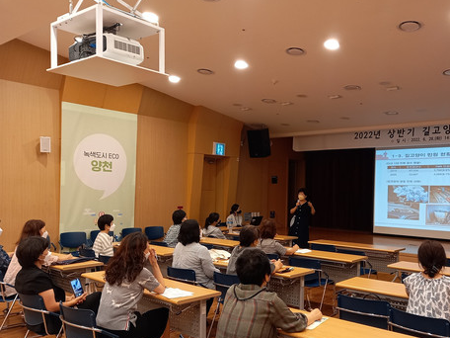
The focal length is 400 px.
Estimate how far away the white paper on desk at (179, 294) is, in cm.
322.3
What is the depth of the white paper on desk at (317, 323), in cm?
252.3
